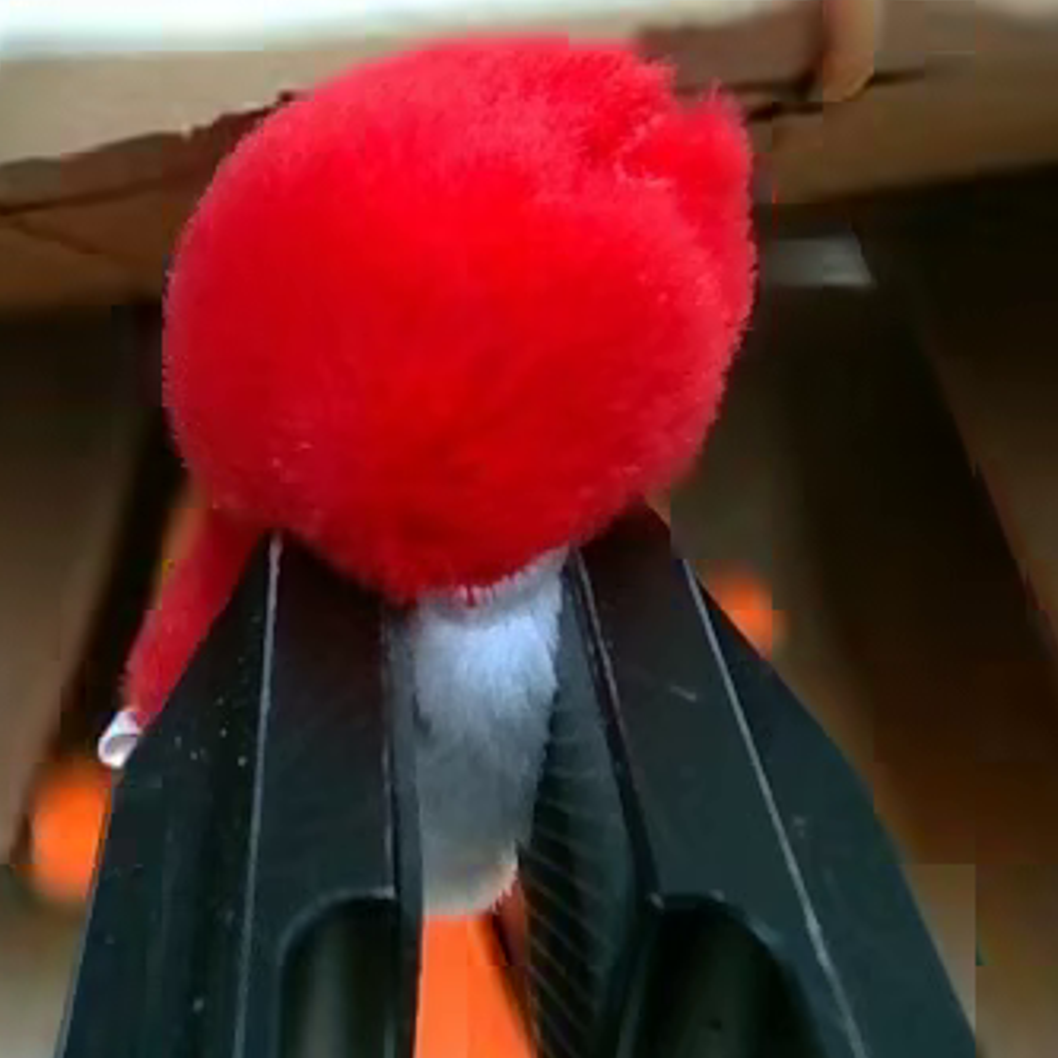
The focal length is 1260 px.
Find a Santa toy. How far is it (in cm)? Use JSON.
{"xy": [462, 287], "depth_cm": 7.1}
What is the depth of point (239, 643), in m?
0.072
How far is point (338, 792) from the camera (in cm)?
6.2
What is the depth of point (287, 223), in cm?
7.5
